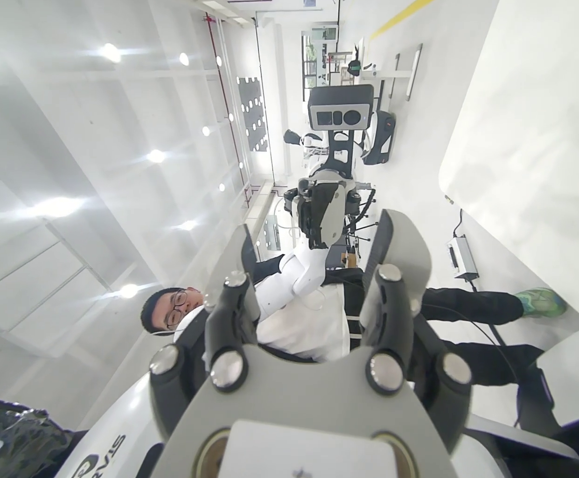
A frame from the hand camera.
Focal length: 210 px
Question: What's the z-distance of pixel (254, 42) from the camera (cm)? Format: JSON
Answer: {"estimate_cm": 560.0}

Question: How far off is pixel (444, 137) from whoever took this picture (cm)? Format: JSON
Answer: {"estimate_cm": 149.0}

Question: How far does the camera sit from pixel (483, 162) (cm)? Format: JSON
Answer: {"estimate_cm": 35.2}

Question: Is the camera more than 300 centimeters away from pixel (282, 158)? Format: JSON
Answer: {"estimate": true}

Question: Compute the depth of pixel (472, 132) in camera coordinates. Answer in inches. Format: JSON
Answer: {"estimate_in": 14.8}

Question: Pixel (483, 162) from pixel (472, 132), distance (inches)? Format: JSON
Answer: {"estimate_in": 3.0}

